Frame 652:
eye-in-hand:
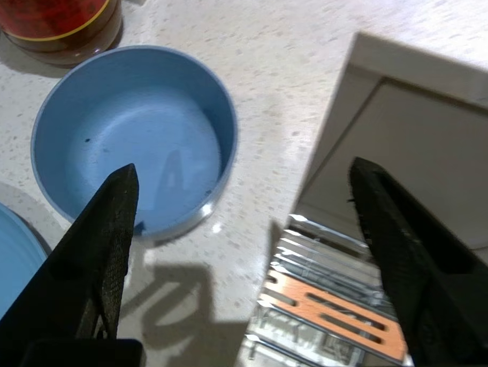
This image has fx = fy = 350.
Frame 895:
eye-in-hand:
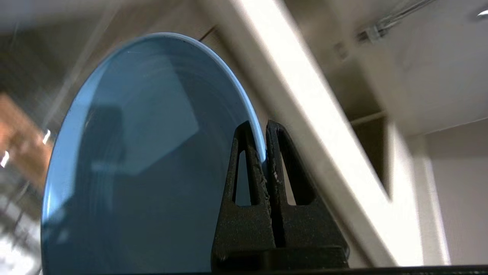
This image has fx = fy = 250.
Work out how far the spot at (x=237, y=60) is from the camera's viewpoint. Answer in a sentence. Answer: From where the picture was taken, the spot at (x=237, y=60) is about 331 millimeters away.
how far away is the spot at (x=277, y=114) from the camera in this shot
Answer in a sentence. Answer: The estimated depth of the spot at (x=277, y=114) from the camera is 358 millimeters.
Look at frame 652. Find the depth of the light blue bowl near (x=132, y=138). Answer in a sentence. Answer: The z-distance from the camera to the light blue bowl near (x=132, y=138) is 251 millimeters.
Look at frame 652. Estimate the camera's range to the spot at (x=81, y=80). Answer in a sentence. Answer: The spot at (x=81, y=80) is at a depth of 222 millimeters.
